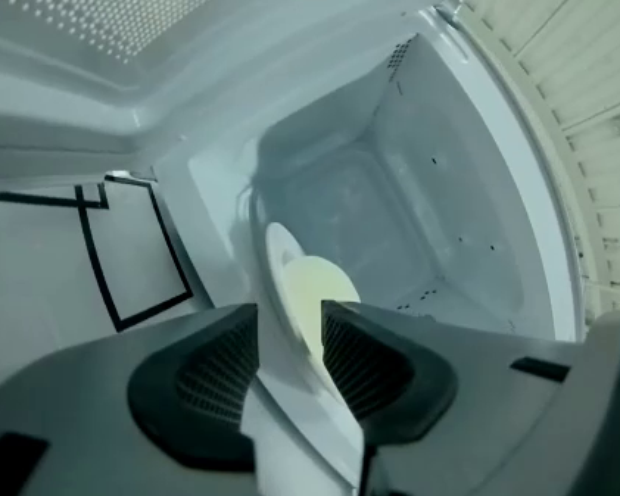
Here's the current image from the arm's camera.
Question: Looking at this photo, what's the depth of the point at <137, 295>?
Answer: The estimated depth of the point at <137, 295> from the camera is 0.108 m.

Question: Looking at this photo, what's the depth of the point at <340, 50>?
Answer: The estimated depth of the point at <340, 50> from the camera is 0.094 m.

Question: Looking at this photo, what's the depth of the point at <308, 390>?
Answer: The estimated depth of the point at <308, 390> from the camera is 0.151 m.

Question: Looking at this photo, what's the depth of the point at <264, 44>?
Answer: The estimated depth of the point at <264, 44> from the camera is 0.070 m.

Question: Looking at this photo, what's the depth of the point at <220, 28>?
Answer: The estimated depth of the point at <220, 28> from the camera is 0.054 m.

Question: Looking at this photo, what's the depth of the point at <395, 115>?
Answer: The estimated depth of the point at <395, 115> from the camera is 0.196 m.

